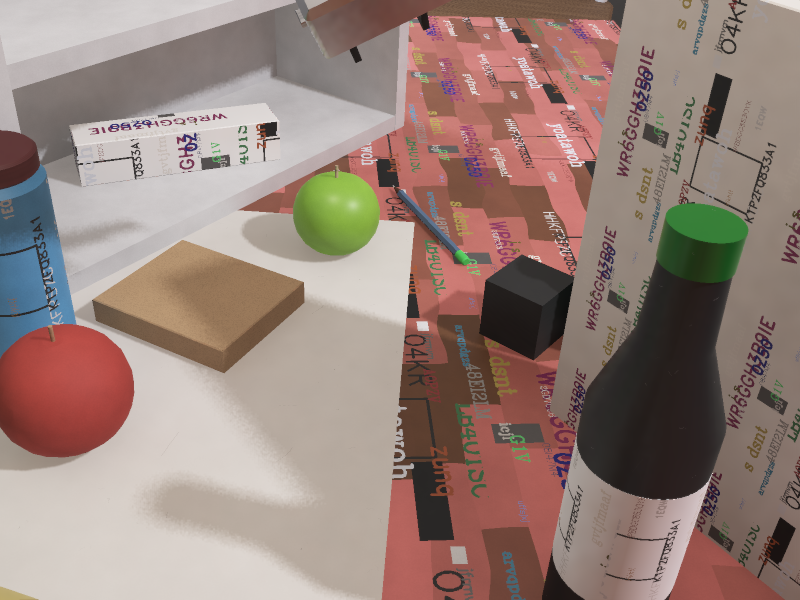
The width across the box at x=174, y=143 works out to 2.2 inches.
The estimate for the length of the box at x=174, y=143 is 7.1 inches.
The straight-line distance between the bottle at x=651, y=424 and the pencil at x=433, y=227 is 17.0 inches.
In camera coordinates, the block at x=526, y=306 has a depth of 24.2 inches.
